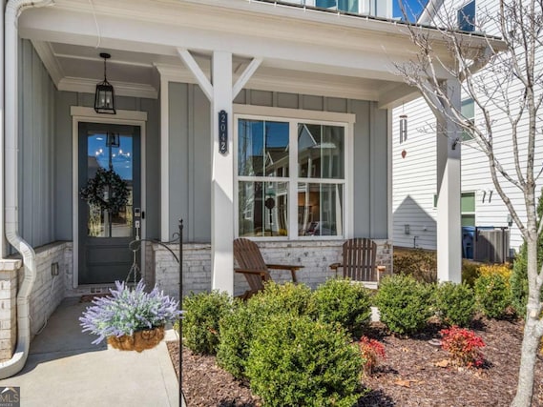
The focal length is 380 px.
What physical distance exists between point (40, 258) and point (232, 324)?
2158 millimetres

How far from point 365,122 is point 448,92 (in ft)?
5.34

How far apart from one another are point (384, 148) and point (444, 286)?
281cm

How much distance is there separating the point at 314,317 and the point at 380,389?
34.4 inches

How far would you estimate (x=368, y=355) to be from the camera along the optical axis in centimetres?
274

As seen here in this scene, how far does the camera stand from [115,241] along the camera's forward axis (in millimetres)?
5500

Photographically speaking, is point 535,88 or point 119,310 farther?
point 535,88

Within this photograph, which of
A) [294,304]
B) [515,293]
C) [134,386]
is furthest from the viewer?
[515,293]

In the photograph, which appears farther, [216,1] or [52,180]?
[52,180]

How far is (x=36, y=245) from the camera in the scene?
3903 millimetres

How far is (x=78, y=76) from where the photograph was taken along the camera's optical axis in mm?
5049

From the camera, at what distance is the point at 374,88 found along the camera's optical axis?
232 inches

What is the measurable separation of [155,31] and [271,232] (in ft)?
9.91

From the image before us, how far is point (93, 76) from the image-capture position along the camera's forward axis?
5068mm

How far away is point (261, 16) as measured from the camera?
3.62 m

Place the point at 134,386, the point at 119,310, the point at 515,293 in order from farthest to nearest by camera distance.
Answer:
the point at 515,293, the point at 134,386, the point at 119,310

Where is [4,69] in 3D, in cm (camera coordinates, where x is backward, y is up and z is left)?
(-291, 105, 208)

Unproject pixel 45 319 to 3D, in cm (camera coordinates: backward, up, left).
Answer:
(-393, -122, 237)

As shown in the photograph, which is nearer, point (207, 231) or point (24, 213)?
point (24, 213)

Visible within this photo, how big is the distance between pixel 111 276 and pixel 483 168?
7.98 m

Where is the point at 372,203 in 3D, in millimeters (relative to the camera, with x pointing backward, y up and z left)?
(-5993, 0, -1590)

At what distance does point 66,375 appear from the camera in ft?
9.19

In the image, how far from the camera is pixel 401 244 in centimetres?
1104
